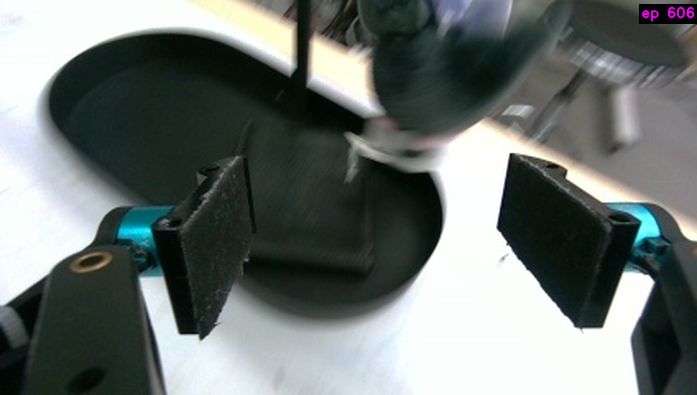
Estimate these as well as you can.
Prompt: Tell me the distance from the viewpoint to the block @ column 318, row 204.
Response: 238 mm or so.

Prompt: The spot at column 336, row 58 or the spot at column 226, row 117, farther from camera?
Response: I think the spot at column 336, row 58.

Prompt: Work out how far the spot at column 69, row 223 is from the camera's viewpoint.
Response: I'd estimate 220 mm.

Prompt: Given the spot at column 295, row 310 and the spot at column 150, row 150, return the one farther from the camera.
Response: That would be the spot at column 150, row 150.

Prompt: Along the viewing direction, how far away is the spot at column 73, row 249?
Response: Estimated at 210 mm.

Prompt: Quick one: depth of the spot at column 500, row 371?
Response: It's about 206 mm away.

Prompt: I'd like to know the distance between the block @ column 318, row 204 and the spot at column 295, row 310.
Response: I get 69 mm.

